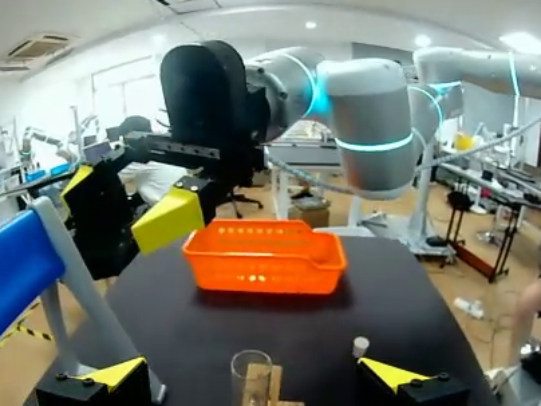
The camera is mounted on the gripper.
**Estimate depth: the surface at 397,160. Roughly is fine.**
Maybe 12in.

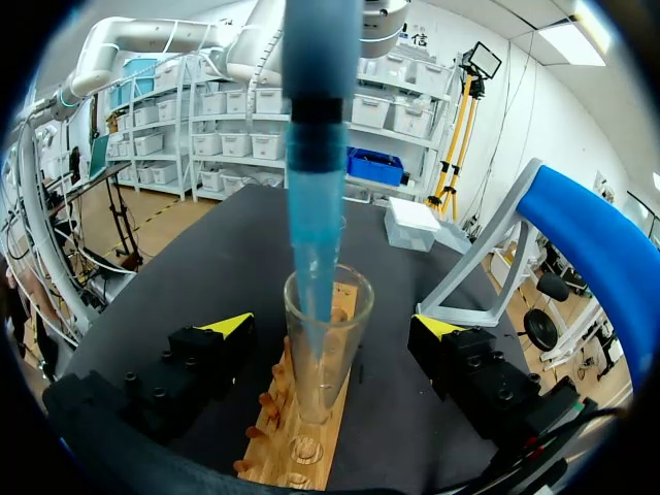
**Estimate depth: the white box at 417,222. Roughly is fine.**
Maybe 17in.

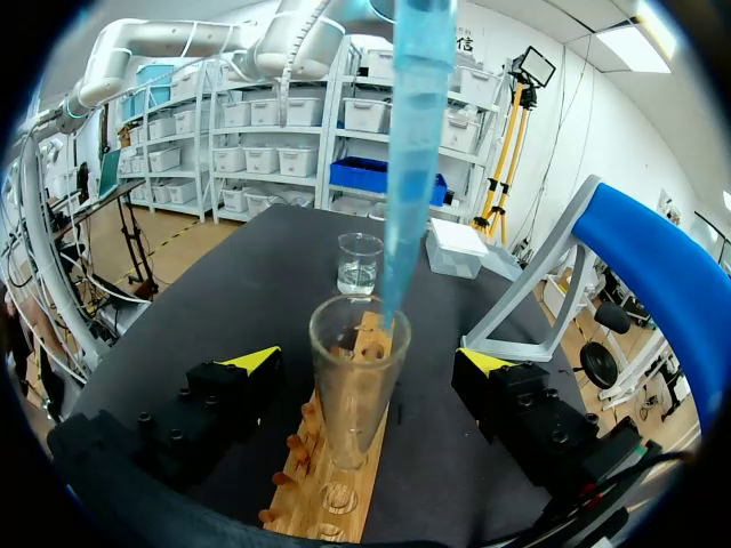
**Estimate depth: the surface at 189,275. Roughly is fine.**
Maybe 13in.

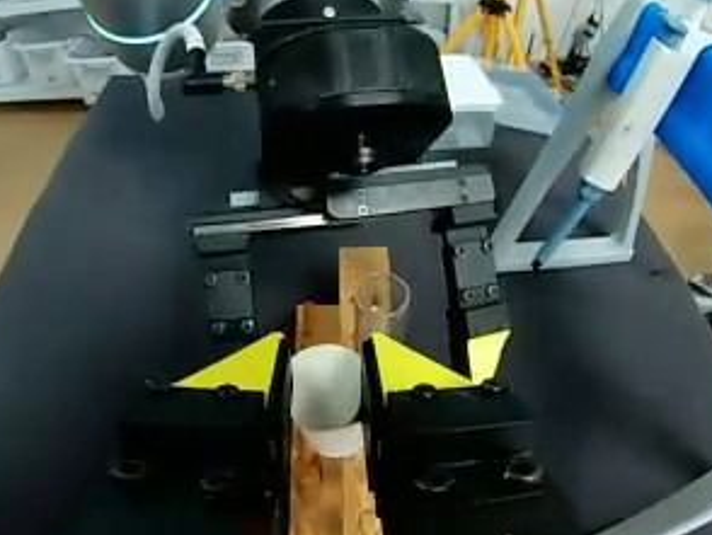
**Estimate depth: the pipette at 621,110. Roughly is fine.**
Maybe 11in.

